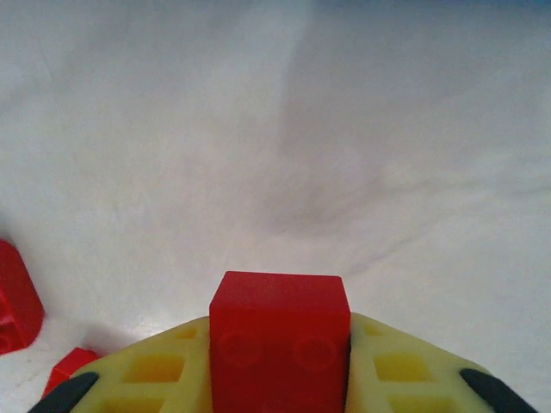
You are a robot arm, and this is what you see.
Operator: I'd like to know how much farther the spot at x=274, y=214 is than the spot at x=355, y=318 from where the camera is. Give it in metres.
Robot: About 0.089 m.
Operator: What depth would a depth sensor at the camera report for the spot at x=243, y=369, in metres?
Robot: About 0.074 m.
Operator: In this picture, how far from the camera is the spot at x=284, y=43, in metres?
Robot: About 0.162 m.
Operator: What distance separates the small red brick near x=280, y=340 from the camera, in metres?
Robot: About 0.073 m.
